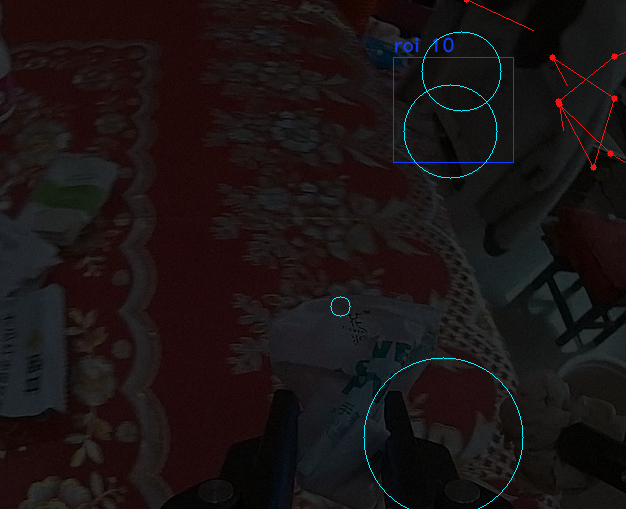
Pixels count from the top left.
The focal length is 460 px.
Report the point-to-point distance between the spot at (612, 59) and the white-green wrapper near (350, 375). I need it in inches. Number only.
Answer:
29.9
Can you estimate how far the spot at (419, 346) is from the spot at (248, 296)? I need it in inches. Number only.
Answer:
7.7
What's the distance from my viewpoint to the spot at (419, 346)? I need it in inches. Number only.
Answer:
5.0
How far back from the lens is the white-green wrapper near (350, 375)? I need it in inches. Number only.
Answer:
4.4
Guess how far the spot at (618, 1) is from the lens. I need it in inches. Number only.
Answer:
22.8
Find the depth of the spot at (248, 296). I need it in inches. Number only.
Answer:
12.1
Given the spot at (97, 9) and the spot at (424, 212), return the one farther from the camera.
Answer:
spot at (97, 9)
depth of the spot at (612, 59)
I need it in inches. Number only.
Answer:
23.0
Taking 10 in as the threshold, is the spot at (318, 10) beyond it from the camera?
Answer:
yes
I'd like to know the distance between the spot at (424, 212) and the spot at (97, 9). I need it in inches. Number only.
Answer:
19.7
